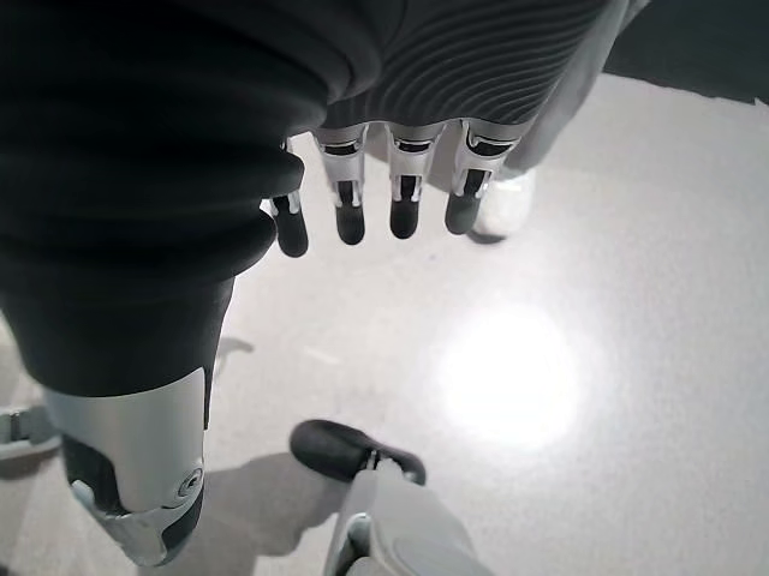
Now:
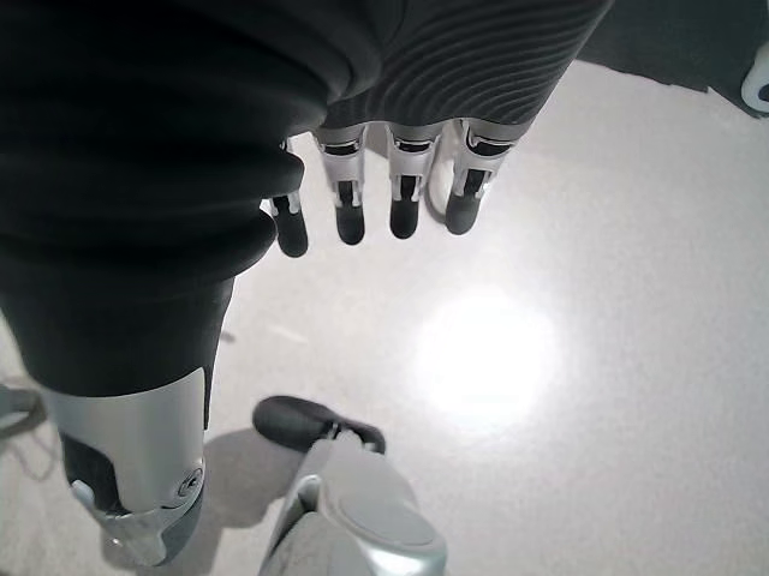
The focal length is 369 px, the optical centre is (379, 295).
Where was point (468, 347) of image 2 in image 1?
[510, 371]
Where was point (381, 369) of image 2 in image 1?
[420, 393]
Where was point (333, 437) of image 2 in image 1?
[373, 466]
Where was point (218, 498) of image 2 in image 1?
[254, 525]
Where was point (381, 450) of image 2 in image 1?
[421, 480]
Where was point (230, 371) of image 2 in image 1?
[267, 394]
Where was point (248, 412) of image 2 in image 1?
[285, 436]
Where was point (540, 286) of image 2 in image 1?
[585, 306]
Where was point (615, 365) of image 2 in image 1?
[671, 391]
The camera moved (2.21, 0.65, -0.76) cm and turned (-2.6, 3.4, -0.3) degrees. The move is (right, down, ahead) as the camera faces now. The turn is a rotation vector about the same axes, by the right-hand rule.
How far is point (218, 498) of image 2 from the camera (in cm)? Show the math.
In image 1: (254, 525)
Lens distortion: small
With the camera's turn undone = (254, 525) rotated by (2.6, -3.4, 0.3) degrees = (232, 506)
Disparity in x = 232 − 218 = 14 px
Pixels from centre = 232 − 379 = -147 px
Depth = (focal length × move right − pixels from centre × move ahead) ÷ disparity = (369 × 2.21 − (-147) × (-0.76)) ÷ 14 = (815.49 − 111.72) ÷ 14 = 703.77 ÷ 14 = 50.3 cm
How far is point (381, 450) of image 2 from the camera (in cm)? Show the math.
In image 1: (421, 480)
Lens distortion: small
With the camera's turn undone = (421, 480) rotated by (2.6, -3.4, 0.3) degrees = (397, 459)
Disparity in x = 397 − 381 = 16 px
Pixels from centre = 397 − 379 = 18 px
Depth = (focal length × move right − pixels from centre × move ahead) ÷ disparity = (369 × 2.21 − 18 × (-0.76)) ÷ 16 = (815.49 − (-13.68)) ÷ 16 = 829.17 ÷ 16 = 51.8 cm
